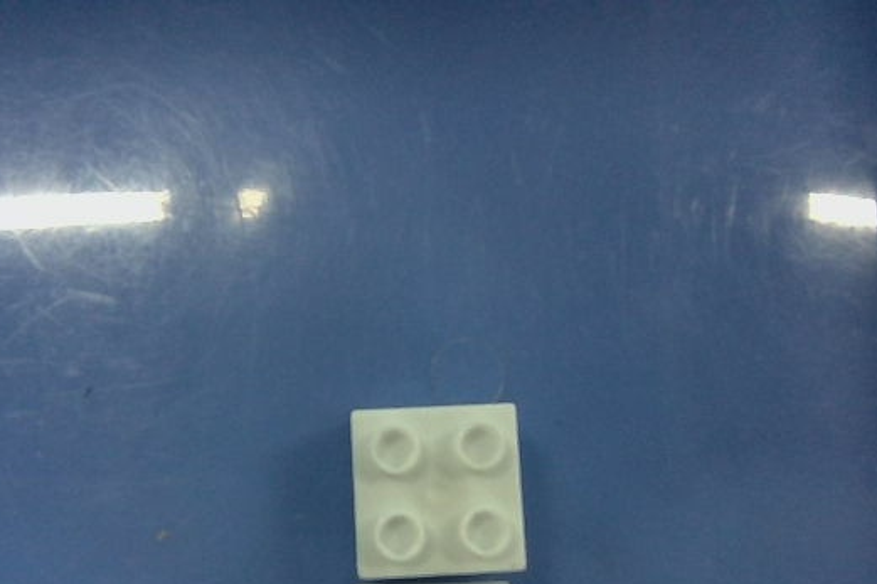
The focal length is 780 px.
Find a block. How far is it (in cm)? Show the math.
Pixel: (438, 497)
Opposite edges: (434, 408), (442, 574)
Apparent span = sqrt((442 - 434)^2 + (574 - 408)^2) = 166 px
Physical span: about 3.1 cm
Distance = focal length * physical span / apparent span = 780 * 3.1 / 166 = 14.6 cm
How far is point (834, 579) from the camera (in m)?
0.168
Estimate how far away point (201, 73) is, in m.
0.174
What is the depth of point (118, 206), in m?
0.170
